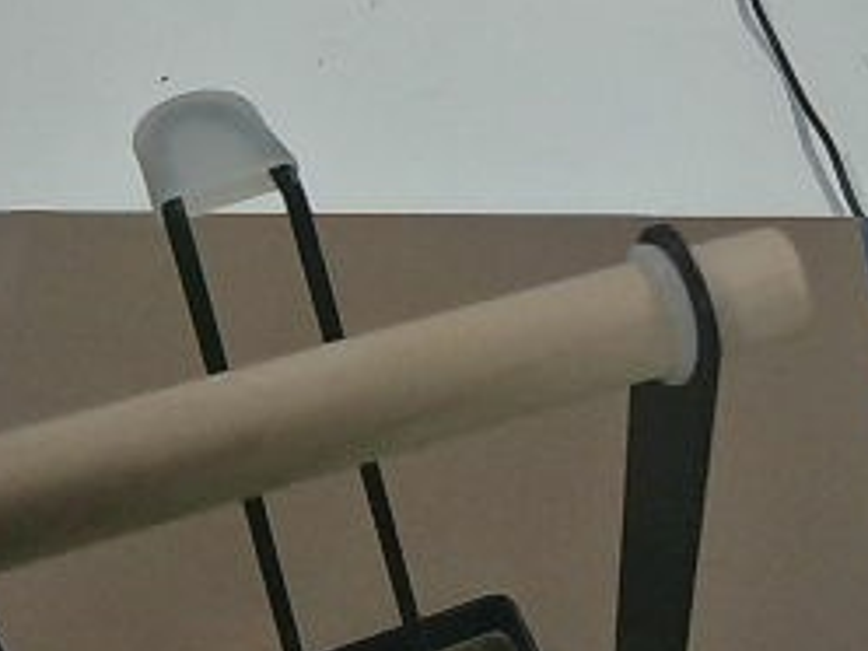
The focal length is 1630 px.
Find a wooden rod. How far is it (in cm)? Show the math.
Location: (120, 446)
Edge pixels: (41, 423), (77, 547)
Span in pixels = sqrt((77 - 41)^2 + (547 - 423)^2) = 129 px
Physical span: about 1.4 cm
Distance = focal length * physical span / span in pixels = 1630 * 1.4 / 129 = 17.7 cm
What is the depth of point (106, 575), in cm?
36.3
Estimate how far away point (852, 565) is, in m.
0.371
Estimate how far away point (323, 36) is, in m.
0.663
